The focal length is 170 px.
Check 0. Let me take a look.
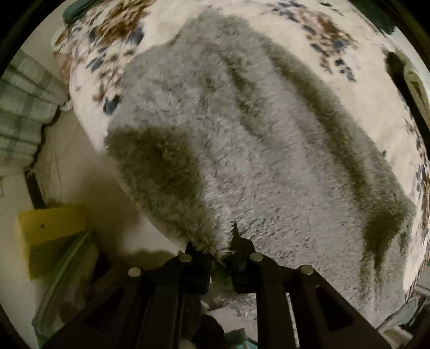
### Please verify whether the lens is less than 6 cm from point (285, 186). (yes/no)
no

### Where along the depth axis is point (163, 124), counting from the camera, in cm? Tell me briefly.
About 13.6 cm from the camera.

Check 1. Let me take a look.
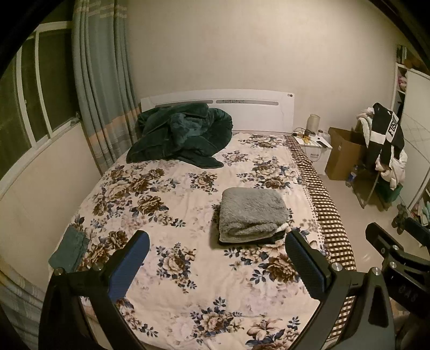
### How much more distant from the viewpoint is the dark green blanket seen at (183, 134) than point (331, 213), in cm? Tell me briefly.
42.3 cm behind.

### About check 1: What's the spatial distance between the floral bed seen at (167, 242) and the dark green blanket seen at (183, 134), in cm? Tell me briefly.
Just about 81.1 cm.

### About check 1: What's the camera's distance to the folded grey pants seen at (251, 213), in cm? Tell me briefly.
Somewhere near 67.4 cm.

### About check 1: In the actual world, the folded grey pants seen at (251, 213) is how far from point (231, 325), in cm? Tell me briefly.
They're about 46.9 cm apart.

